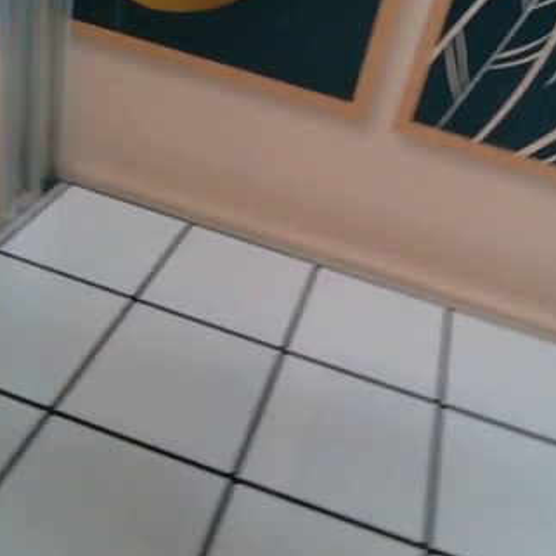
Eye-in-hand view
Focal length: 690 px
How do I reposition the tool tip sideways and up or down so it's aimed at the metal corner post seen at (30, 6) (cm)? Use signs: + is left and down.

17.6, -0.6

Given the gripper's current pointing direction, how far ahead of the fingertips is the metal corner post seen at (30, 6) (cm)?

41.1

